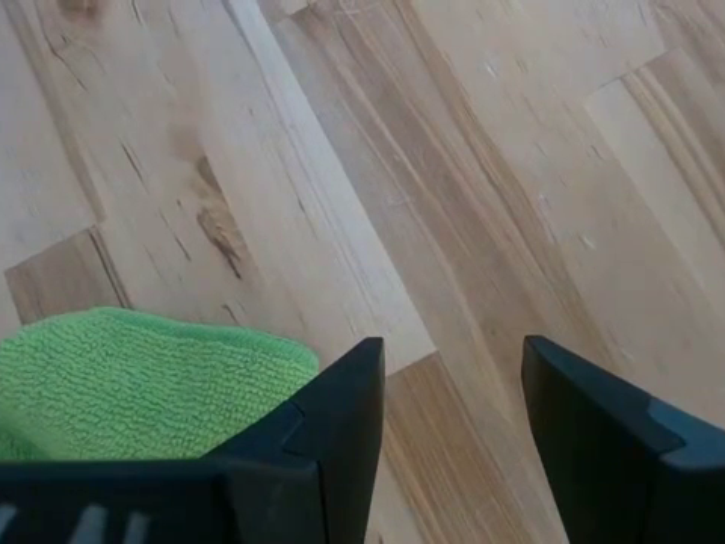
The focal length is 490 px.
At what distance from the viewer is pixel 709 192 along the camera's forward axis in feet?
0.517

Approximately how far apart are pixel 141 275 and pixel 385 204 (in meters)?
0.094

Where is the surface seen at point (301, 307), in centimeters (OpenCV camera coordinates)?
(-2.1, 1.2, 17.6)

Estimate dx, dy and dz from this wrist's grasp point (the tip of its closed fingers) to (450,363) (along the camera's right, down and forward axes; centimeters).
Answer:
(0.8, 1.2, 5.6)

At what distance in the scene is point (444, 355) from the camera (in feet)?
0.538

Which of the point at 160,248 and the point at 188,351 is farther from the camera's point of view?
the point at 160,248

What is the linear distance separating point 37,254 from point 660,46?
0.811 feet

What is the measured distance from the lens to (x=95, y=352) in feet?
0.515

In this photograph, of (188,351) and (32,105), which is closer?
(188,351)

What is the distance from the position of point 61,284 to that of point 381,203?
4.87 inches

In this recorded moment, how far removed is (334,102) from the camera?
0.188 metres

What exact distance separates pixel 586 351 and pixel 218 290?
13.0cm

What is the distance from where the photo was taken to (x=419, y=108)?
0.182m

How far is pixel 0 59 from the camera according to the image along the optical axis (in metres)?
0.218

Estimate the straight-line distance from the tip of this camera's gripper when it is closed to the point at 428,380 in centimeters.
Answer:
5.9

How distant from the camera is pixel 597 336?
156mm

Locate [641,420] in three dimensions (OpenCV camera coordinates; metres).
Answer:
(0.039, 0.021, 0.064)

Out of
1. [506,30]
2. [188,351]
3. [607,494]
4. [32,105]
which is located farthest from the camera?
[32,105]

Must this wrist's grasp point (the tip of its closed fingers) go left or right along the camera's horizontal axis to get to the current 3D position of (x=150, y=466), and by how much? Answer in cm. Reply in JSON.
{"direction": "left", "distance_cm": 3.7}

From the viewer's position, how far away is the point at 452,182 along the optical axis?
17.5 cm

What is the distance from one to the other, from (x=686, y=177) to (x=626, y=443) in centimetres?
13.8

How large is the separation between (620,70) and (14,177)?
9.32 inches

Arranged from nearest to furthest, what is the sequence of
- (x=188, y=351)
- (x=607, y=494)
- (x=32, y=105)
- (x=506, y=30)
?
(x=607, y=494) < (x=188, y=351) < (x=506, y=30) < (x=32, y=105)

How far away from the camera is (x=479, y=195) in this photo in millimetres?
172

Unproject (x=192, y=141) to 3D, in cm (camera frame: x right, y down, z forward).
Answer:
(-6.5, -5.0, 19.6)

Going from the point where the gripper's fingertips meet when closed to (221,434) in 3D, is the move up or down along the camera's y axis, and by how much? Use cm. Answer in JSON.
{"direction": "down", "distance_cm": 2.7}

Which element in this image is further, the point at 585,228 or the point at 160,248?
the point at 160,248
